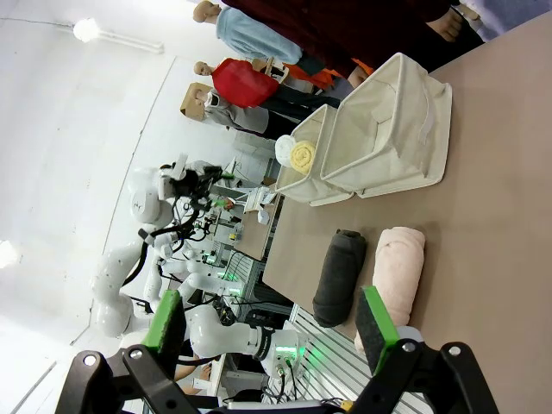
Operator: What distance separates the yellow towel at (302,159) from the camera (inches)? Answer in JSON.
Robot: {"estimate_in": 30.4}
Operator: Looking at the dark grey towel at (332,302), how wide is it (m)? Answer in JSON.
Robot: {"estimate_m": 0.076}
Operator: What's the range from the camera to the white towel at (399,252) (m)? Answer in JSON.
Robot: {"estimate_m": 0.463}
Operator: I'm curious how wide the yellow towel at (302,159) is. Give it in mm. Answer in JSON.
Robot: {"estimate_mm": 62}
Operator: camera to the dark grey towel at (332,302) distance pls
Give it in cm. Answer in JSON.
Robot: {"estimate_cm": 61.7}
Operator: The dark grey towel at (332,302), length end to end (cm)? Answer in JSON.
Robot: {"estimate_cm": 20.8}
